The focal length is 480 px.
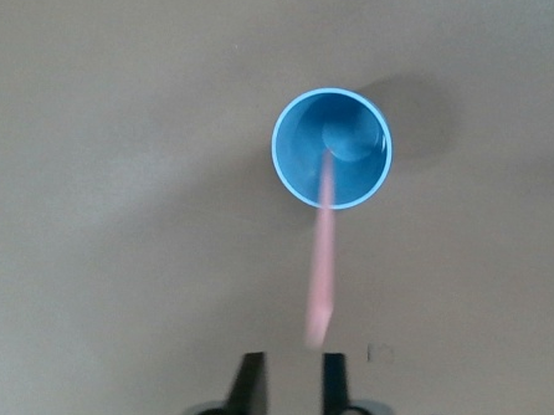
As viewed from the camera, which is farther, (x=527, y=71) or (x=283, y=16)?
(x=283, y=16)

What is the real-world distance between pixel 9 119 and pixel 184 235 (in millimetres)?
207

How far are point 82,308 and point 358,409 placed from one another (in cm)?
47.6

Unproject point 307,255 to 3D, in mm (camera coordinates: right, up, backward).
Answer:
(29, -44, -446)

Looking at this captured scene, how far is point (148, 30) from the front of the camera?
1.414 feet

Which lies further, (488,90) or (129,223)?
(129,223)

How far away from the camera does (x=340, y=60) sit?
15.40 inches

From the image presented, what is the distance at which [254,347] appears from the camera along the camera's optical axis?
48.8cm

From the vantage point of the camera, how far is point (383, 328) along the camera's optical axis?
44.4 centimetres

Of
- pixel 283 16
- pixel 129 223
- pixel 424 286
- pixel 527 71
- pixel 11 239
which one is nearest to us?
pixel 527 71

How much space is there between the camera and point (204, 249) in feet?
1.554

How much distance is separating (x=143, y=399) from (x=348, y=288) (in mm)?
273

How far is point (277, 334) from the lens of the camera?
47.7cm

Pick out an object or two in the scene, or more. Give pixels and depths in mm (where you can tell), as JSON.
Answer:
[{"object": "thin pink chopstick", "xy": [322, 265]}, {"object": "small round blue cup", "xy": [332, 148], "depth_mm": 411}]

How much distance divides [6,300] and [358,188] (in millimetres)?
430

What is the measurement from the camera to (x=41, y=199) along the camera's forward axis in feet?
1.672

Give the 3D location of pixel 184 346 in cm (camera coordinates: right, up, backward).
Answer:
(-9.5, -14.4, -51.1)

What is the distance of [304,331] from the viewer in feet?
1.533
